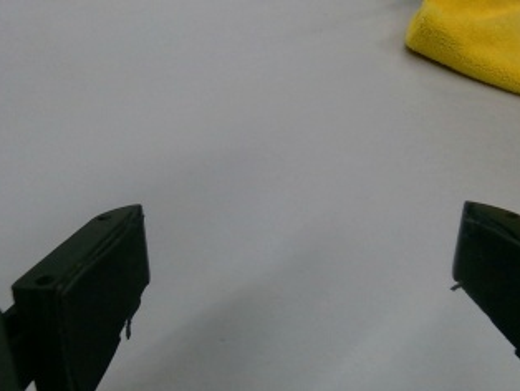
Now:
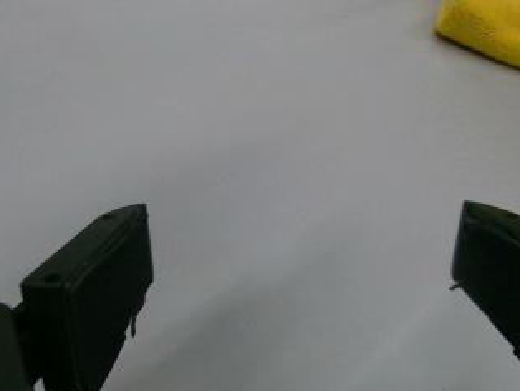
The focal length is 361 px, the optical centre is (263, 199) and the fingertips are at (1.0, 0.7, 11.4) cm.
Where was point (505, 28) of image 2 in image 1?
[470, 45]
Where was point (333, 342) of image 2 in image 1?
[326, 344]
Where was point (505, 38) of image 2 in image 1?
[470, 54]
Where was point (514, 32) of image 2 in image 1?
[478, 48]
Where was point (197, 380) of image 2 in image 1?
[193, 382]
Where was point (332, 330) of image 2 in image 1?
[324, 332]
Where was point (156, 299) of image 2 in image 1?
[151, 300]
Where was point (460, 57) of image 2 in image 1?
[429, 71]
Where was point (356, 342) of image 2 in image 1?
[349, 344]
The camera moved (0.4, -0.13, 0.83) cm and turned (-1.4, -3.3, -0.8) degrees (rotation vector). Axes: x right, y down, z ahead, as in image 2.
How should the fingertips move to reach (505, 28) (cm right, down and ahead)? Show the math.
In image 1: (470, 45)
Lens distortion: small
Without the rotation = (470, 45) rotated by (1.4, 3.3, 0.8) degrees = (503, 32)
Disparity in y = 32 - 28 = 4 px, too small to triangulate
Depth ~ 25.4 cm
Right of the camera ~ 17.3 cm
Down from the camera ~ -12.1 cm
From the fingertips = (right, down, depth) - fingertips = (17.3, -12.1, 25.4) - (1.0, 0.7, 11.4) = (16.3, -12.8, 14.0) cm
Between the fingers? no
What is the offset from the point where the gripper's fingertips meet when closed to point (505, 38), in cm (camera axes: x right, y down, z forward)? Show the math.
In image 1: (470, 54)
Lens distortion: small
Without the rotation = (470, 54) rotated by (1.4, 3.3, 0.8) degrees = (503, 41)
Disparity in y = 41 - 38 = 3 px, too small to triangulate
Depth ~ 25.3 cm
Right of the camera ~ 17.2 cm
Down from the camera ~ -11.4 cm
From the fingertips = (right, down, depth) - fingertips = (17.2, -11.4, 25.3) - (1.0, 0.7, 11.4) = (16.2, -12.1, 13.9) cm
Between the fingers? no
